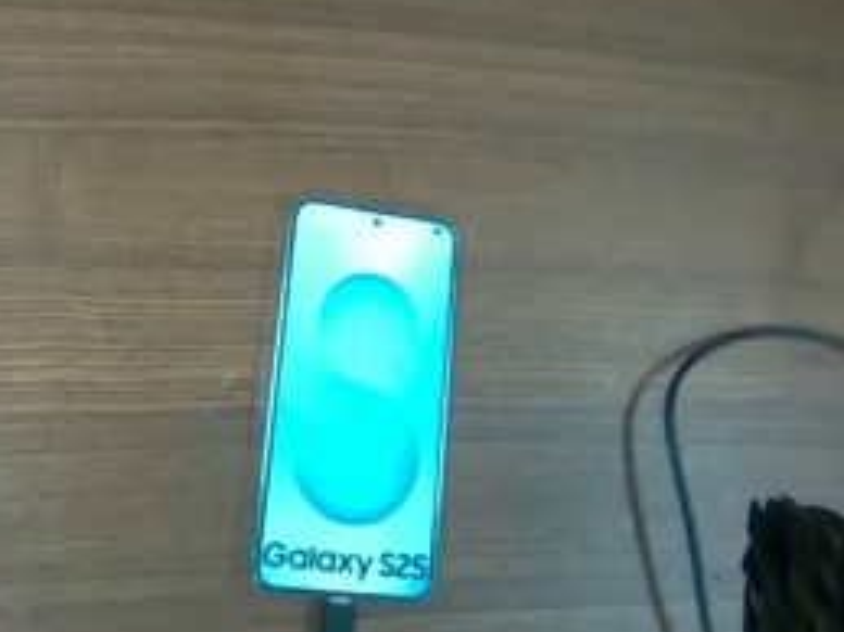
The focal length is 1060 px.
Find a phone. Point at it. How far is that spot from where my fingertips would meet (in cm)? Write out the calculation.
Where the fingertips would meet: pixel (265, 553), depth: about 9.5 cm
Phone: pixel (363, 337), depth: about 41.0 cm
Ahead = object depth - fingertip depth = 41.0 - 9.5 = 31.5 cm
Right of the fingertips: about 3.5 cm
Down from the fingertips: about 2.7 cm
Straight-line distance = sqrt(ahead^2 + right^2 + down^2) = sqrt(31.5^2 + 3.5^2 + 2.7^2) = 31.8 cm
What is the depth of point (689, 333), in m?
0.460
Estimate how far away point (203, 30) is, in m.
0.426
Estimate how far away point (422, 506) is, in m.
0.402
